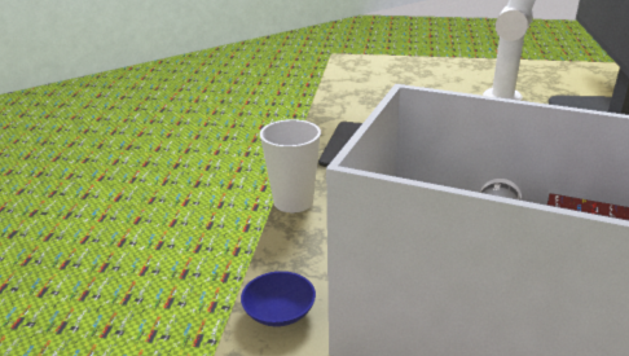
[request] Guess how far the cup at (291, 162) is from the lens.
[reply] 77.8 centimetres
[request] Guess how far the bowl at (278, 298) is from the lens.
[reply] 67.2 centimetres
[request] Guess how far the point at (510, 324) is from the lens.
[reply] 49.2 centimetres
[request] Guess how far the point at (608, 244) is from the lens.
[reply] 42.2 centimetres
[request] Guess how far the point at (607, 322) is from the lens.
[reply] 45.4 centimetres
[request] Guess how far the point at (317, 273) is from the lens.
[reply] 71.4 centimetres
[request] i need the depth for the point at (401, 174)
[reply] 69.1 centimetres
